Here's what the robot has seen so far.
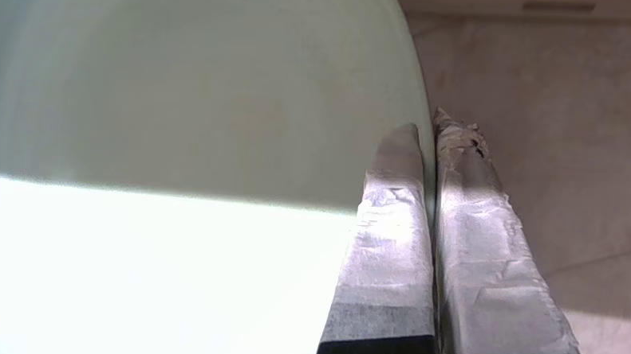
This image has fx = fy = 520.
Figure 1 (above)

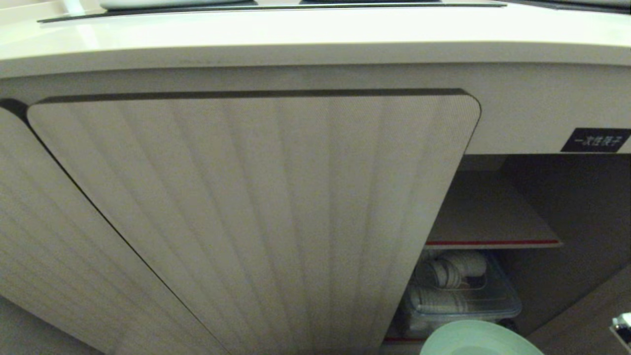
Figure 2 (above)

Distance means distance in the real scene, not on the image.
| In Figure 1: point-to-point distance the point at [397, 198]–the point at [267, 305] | 0.084 m. |
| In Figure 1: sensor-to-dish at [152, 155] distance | 0.193 m. |
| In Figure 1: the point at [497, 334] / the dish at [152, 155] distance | 0.149 m. |
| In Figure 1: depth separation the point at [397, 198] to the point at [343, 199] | 0.051 m. |
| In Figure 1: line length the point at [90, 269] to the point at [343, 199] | 0.105 m. |
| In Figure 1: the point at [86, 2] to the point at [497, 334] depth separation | 0.118 m. |
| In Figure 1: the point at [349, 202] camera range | 0.158 m. |
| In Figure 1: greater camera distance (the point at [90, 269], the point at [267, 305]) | The point at [90, 269]. |
